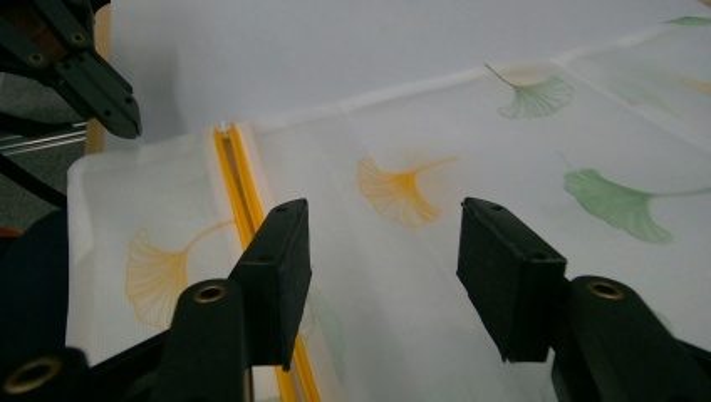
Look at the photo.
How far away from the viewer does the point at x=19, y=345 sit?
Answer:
I'd estimate 0.203 metres.
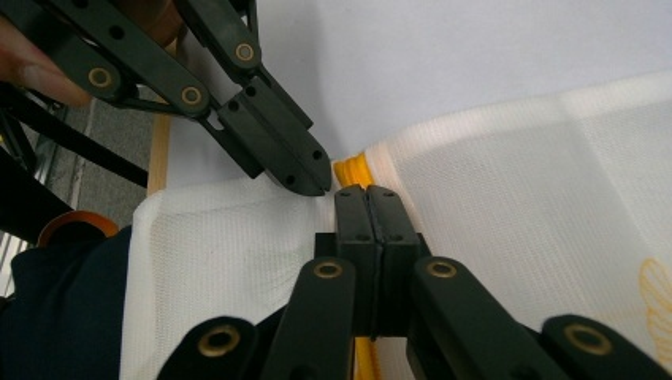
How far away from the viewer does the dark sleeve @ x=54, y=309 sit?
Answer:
I'd estimate 0.178 metres.
